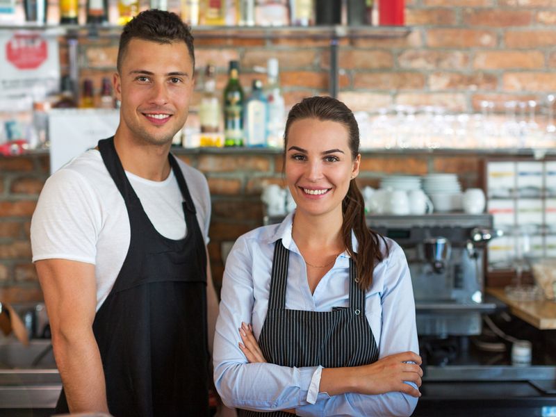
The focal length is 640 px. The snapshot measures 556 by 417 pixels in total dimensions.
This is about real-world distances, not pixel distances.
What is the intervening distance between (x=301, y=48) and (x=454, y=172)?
34.5 inches

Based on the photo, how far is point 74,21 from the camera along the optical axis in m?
2.67

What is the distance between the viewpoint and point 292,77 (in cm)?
283

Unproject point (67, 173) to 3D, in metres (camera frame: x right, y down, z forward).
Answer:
(-0.52, -0.09, 1.59)

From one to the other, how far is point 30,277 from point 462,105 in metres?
2.05

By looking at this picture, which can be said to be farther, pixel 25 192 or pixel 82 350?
pixel 25 192

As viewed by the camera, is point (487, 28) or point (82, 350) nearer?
point (82, 350)

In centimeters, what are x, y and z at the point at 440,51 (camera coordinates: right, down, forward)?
(72, -69, 284)

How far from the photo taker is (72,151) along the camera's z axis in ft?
8.65

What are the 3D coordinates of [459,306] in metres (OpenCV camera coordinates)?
(0.65, 0.35, 2.32)

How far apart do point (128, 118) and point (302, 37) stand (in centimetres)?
131

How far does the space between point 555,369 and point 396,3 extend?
152cm

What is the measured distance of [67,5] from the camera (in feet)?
8.74

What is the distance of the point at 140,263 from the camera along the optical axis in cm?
166

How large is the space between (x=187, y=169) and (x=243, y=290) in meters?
0.57

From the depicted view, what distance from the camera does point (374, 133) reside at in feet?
9.00

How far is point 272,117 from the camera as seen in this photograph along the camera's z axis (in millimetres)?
2652

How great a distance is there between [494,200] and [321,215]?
4.60ft

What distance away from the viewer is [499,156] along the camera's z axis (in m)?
2.83

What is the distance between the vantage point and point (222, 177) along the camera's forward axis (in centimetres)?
285

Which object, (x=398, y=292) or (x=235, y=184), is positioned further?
(x=235, y=184)
